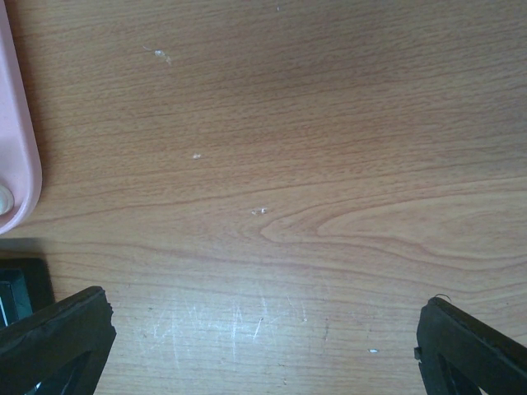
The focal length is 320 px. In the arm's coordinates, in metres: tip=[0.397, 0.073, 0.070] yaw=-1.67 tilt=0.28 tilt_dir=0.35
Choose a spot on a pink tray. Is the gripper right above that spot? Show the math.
Pink tray: pixel (20, 172)
Spot straight below the gripper: (283, 244)
Error right in the picture: about -0.132 m
Error up in the picture: about 0.032 m
Picture right, in the arm's axes = (cos(yaw), sin(yaw)) = (cos(-1.67), sin(-1.67)) = (-0.099, -0.995)
Picture up, in the arm's axes = (-sin(yaw), cos(yaw)) = (0.995, -0.099)
Move = error right * picture right + error up * picture up = -0.132 * (-0.099, -0.995) + 0.032 * (0.995, -0.099) = (0.045, 0.128) m
Target = tip + move = (0.397, 0.073) + (0.045, 0.128) = (0.442, 0.201) m
Length of the move = sqrt(0.045^2 + 0.128^2) = 0.136 m
Lined up (within 0.02 m)? 0.136 >= 0.02, so no
